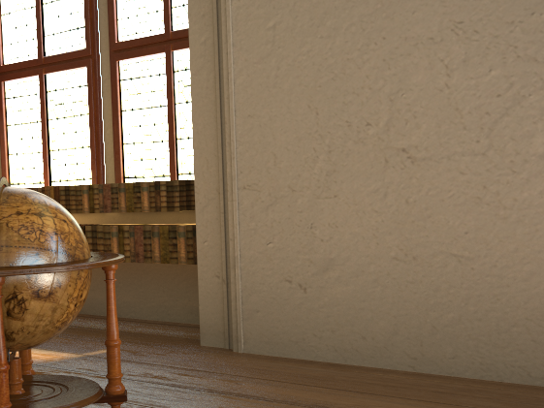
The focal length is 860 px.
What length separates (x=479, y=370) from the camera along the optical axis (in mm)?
5846

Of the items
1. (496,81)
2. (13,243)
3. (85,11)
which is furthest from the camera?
(85,11)

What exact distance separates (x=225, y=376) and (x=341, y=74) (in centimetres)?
234

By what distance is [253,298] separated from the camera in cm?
689

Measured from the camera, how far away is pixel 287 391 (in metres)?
5.60

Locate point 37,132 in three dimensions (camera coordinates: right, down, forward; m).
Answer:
(-2.71, -0.83, 9.79)

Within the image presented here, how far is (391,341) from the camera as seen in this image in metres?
6.21

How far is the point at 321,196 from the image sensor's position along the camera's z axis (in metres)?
6.50

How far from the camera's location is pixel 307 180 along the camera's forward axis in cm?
657

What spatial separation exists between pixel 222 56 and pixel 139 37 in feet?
6.68

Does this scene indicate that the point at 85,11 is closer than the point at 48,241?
No

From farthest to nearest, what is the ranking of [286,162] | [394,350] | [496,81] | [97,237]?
[97,237] > [286,162] > [394,350] > [496,81]

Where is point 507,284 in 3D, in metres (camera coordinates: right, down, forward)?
(1.52, 0.53, 5.73)

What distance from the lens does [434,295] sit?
6.01 meters

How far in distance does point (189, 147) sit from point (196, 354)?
93.3 inches

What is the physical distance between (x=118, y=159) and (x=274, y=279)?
2.94 metres

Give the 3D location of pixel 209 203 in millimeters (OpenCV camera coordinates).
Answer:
(-524, -8, 7227)

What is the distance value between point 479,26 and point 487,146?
2.56 ft

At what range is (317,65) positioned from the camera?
6489 mm

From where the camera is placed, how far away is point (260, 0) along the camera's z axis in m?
6.76

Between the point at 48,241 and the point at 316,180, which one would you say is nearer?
the point at 48,241

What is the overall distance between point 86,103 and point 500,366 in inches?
214

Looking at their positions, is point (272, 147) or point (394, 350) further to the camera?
point (272, 147)
